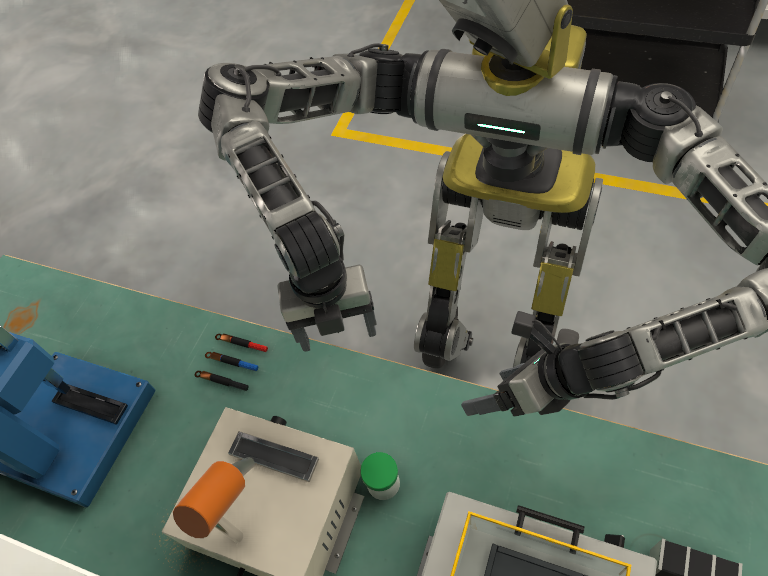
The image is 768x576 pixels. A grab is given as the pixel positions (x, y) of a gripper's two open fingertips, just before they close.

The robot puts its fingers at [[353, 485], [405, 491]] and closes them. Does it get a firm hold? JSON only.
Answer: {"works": false, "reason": "blocked"}

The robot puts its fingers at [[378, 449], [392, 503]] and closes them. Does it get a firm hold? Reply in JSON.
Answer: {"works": true}

